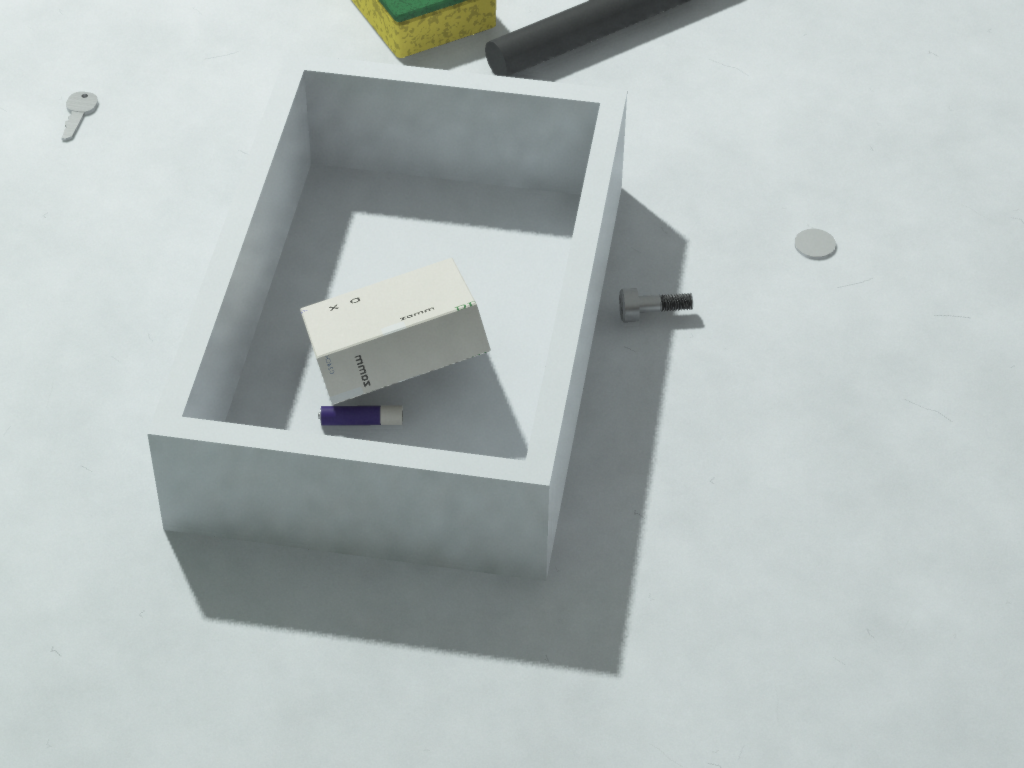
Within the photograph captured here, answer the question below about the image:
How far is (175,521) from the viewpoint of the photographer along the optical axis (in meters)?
1.152

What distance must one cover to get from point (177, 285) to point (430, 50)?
25.4 centimetres

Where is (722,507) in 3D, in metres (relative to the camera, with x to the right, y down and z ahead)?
(0.110, 0.064, 1.172)

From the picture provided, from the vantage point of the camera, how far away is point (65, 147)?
4.460 feet

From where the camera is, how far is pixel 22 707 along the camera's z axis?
3.554 ft

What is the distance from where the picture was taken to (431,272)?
1223mm

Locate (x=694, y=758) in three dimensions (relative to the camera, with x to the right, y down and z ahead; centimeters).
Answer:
(8.7, 17.8, 106.7)

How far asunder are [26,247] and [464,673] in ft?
1.295

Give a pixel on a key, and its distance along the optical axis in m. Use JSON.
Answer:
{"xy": [78, 111], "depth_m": 1.378}

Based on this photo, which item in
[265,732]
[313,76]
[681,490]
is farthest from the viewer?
[313,76]

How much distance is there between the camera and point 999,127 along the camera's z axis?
1379 mm

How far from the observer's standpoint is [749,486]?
46.52 inches

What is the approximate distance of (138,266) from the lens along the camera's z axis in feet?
4.233

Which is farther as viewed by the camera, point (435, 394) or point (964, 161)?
point (964, 161)

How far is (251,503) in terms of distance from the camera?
1131mm

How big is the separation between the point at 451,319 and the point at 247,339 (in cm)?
13.0

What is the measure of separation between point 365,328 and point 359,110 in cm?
18.4

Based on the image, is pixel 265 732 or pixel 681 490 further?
pixel 681 490

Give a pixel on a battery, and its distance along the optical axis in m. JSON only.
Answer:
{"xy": [361, 415], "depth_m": 1.197}
